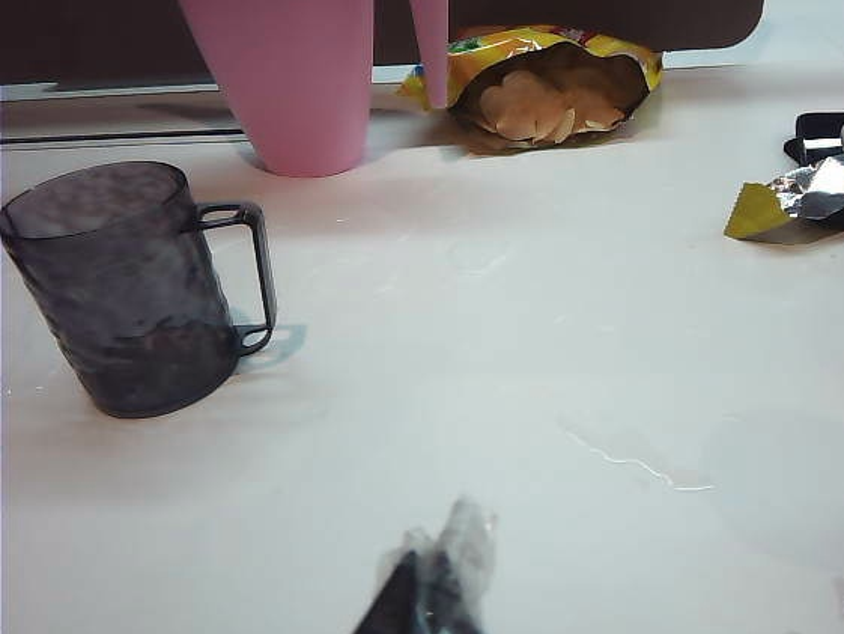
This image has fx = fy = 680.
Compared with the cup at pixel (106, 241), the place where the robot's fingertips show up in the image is lower.
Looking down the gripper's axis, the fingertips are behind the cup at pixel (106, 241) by 7 inches.
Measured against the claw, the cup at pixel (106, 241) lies left.
